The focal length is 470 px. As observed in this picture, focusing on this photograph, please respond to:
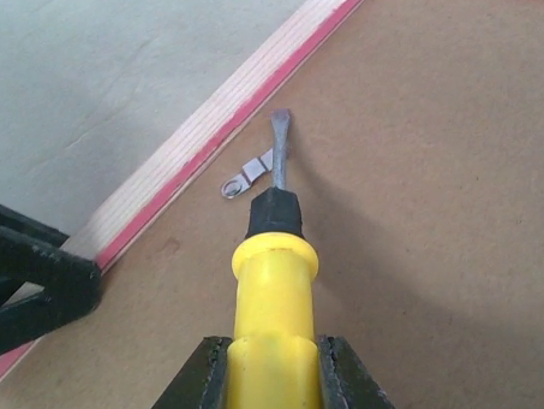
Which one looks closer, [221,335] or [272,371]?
[272,371]

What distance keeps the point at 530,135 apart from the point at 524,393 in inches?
2.75

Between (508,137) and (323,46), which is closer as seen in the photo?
(508,137)

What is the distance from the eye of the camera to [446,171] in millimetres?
134

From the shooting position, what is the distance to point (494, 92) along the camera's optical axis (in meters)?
0.141

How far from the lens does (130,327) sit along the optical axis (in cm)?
13.9

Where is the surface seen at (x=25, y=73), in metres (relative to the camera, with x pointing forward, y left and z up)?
(0.228, 0.121, 0.064)

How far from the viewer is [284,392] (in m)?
0.079

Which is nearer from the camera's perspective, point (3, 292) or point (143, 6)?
point (3, 292)

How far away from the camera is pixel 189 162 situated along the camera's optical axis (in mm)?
157

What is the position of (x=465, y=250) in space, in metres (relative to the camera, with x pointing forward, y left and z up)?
(0.122, -0.050, -0.012)

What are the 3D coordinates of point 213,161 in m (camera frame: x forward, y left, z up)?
(0.159, 0.020, 0.014)

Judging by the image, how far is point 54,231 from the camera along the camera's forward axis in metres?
0.153

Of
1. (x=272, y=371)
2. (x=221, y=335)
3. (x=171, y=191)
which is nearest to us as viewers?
(x=272, y=371)

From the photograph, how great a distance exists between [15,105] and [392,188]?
18.1 centimetres

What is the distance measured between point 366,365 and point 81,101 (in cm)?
16.5

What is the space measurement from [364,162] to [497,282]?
0.163ft

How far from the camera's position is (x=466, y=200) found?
0.420 ft

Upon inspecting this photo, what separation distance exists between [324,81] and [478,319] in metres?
0.090

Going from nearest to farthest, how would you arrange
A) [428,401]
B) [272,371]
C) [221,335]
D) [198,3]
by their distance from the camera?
[272,371] → [428,401] → [221,335] → [198,3]

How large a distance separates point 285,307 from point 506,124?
9.0 centimetres

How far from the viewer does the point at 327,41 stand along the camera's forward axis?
0.170 metres

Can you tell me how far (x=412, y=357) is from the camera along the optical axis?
113mm
